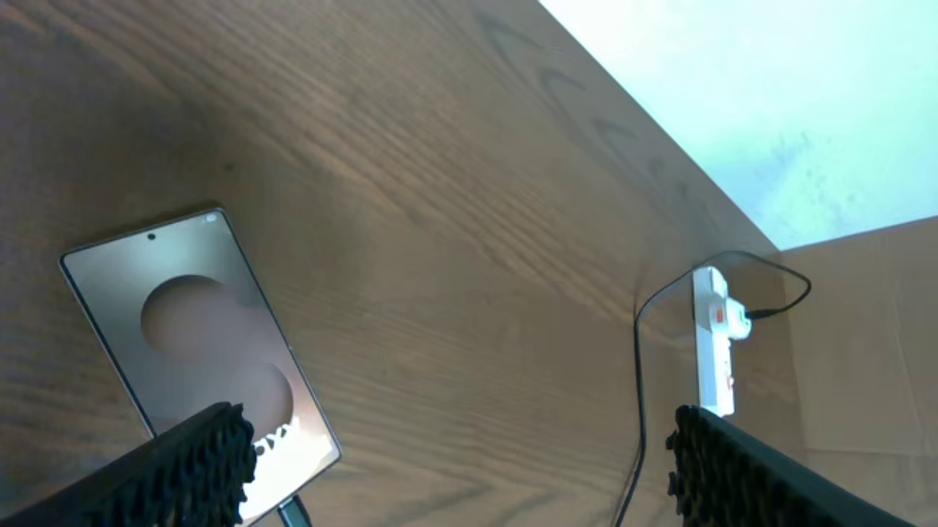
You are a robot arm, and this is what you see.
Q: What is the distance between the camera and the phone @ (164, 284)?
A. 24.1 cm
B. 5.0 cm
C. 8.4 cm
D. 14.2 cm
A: A
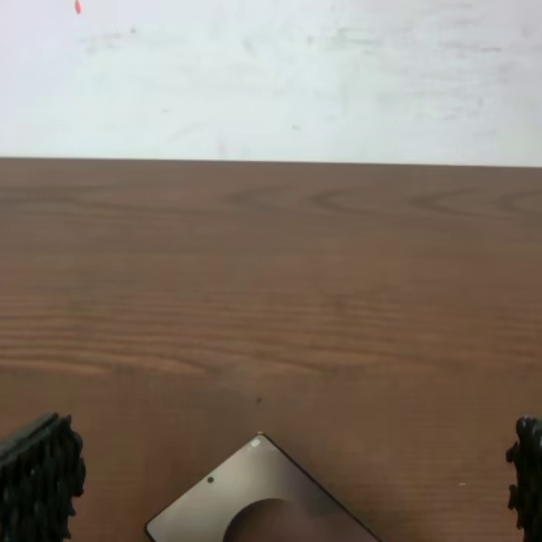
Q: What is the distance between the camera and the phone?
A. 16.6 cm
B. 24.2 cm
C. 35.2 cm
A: B
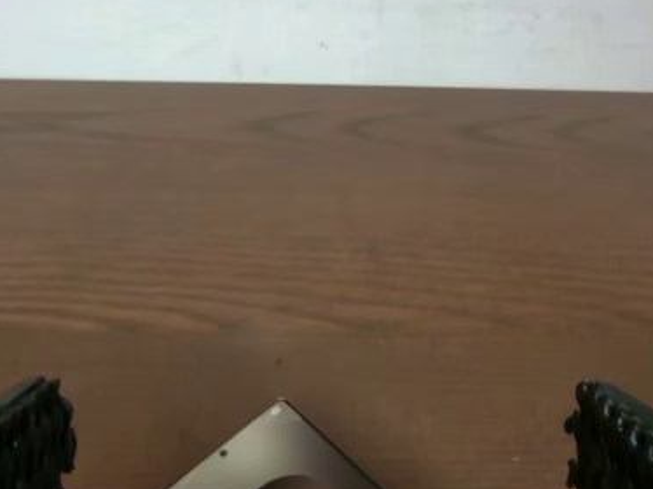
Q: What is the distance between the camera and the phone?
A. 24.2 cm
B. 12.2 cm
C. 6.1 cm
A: A
